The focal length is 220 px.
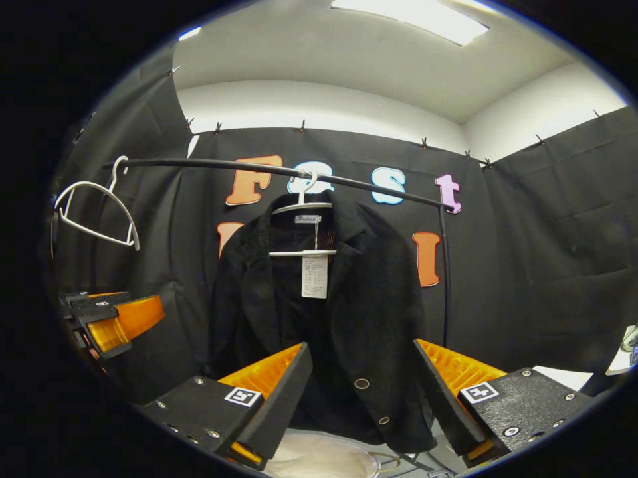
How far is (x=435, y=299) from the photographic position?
0.931m

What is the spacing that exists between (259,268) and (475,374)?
14.42 inches

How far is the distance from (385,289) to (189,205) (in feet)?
3.552

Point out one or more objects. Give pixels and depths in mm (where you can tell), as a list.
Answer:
- black rail (276, 170): 426 mm
- black jacket (329, 332)
- empty white hanger (96, 212)
- laundry hamper (322, 457)

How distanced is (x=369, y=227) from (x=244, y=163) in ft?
0.956

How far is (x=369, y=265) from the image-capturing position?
1.046ft

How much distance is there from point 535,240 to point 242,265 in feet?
4.913

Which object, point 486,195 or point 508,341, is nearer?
point 508,341

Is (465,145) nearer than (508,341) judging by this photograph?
No

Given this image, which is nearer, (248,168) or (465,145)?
(248,168)

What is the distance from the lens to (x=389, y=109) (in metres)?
1.823

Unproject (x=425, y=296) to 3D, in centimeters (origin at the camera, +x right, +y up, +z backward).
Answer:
(53.0, -33.3, -94.0)

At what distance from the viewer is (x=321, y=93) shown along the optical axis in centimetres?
177.9

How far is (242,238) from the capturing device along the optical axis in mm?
432

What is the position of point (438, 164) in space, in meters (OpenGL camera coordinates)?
(0.760, 0.570, -1.151)

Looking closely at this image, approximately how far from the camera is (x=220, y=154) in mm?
1106

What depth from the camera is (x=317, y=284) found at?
0.387 meters

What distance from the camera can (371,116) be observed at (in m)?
1.759
